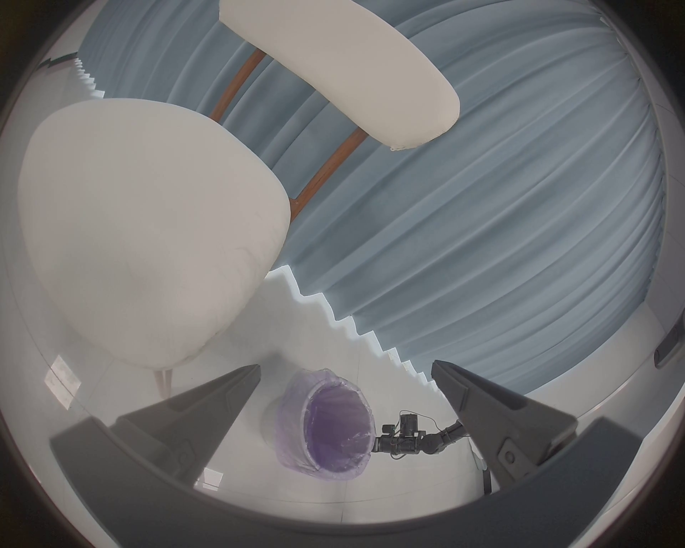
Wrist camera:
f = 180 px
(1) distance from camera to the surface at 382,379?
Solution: 89.5 centimeters
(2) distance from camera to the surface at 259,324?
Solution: 58.9 centimeters
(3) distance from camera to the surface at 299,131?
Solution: 42.3 centimeters
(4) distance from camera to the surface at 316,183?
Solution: 37.1 centimeters
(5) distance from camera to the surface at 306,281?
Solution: 76.8 centimeters
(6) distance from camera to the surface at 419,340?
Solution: 100.4 centimeters
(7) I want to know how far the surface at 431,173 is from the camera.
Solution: 47.6 centimeters
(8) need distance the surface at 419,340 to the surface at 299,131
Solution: 112.6 centimeters
